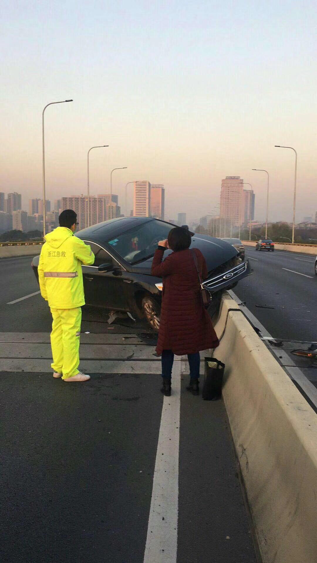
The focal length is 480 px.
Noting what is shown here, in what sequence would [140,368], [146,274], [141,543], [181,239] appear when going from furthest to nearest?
[146,274] → [140,368] → [181,239] → [141,543]

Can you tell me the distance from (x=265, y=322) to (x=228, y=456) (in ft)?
17.2

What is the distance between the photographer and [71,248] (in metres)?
5.27

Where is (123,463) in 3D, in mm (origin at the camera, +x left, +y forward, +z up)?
(260, 3521, -1339)

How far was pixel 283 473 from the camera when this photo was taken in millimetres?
2438

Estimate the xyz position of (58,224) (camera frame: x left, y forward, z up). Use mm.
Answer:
(1189, 5688, 676)

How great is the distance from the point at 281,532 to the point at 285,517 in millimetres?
68

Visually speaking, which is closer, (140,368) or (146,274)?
(140,368)

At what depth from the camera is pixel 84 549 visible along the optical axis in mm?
2547

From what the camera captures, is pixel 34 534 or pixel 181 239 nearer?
pixel 34 534

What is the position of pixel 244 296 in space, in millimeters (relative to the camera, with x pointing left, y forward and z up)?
(-2142, 11891, -361)

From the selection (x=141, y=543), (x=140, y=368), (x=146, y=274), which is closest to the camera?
(x=141, y=543)

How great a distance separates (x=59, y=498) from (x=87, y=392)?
2.02 m

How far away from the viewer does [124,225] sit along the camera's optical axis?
8672 mm

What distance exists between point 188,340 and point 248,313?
4.77 m

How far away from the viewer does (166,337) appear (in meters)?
4.76

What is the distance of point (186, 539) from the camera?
263 centimetres

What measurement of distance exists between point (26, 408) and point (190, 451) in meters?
1.77

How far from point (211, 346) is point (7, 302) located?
696 cm

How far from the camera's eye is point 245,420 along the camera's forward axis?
11.9 ft

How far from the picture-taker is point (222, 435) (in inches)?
156

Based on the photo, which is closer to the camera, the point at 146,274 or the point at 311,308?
the point at 146,274

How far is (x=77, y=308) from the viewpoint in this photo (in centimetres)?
544
